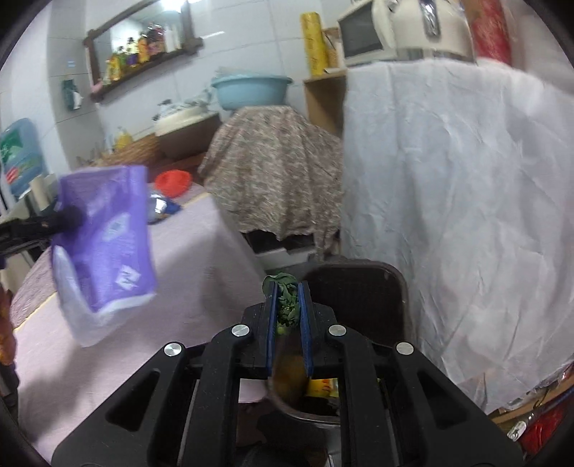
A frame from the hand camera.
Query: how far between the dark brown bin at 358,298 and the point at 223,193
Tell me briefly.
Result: It's about 0.64 m.
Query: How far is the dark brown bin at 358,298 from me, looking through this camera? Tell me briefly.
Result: About 0.46 m.
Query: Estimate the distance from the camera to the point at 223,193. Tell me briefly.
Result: It's roughly 0.85 m from the lens.
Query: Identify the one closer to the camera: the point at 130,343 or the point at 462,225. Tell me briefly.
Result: The point at 130,343 is closer.
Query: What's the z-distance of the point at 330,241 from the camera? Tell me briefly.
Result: 1.05 m, roughly.
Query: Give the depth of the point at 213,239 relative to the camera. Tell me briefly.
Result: About 0.29 m.
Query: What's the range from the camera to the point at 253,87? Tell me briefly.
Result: Close to 0.71 m.
